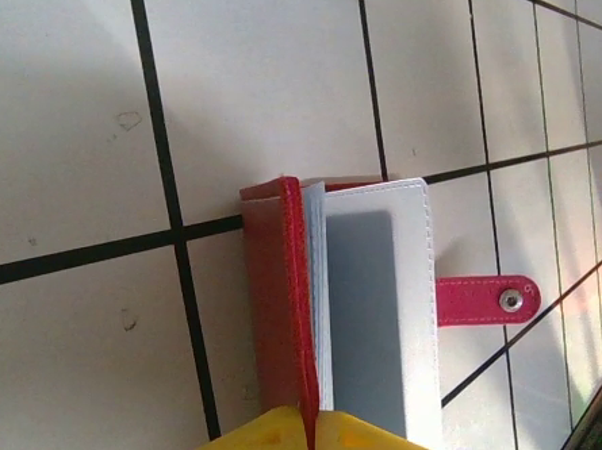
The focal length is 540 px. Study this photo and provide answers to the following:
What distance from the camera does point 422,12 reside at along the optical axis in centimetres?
24.0

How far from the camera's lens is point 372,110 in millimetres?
207

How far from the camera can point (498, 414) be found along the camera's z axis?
0.282 m

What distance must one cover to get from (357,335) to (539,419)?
22.3 cm

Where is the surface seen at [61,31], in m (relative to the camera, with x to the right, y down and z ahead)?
(-0.053, -0.043, 0.119)

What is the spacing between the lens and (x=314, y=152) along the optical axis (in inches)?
7.11

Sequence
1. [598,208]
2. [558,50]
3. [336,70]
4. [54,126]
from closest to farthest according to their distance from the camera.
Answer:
[54,126]
[336,70]
[558,50]
[598,208]

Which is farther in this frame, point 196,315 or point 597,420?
point 597,420

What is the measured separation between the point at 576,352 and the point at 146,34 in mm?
378

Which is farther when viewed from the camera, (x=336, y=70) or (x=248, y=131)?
(x=336, y=70)

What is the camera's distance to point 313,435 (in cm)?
7.9

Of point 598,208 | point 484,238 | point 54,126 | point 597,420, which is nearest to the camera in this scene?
point 54,126

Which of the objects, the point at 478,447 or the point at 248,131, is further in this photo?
the point at 478,447

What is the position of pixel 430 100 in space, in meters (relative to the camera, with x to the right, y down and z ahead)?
(0.058, -0.056, 0.242)

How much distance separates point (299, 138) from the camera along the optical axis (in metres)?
0.175

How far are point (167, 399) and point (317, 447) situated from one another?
0.070 metres

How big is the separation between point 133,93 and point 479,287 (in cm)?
14.4

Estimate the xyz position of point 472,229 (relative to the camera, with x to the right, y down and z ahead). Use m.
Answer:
(0.086, 0.002, 0.268)

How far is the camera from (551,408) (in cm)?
34.5

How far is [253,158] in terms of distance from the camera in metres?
0.160

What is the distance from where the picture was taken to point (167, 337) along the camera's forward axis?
0.441ft

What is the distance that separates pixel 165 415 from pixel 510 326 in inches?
8.83

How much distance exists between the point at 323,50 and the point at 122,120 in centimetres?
8.5
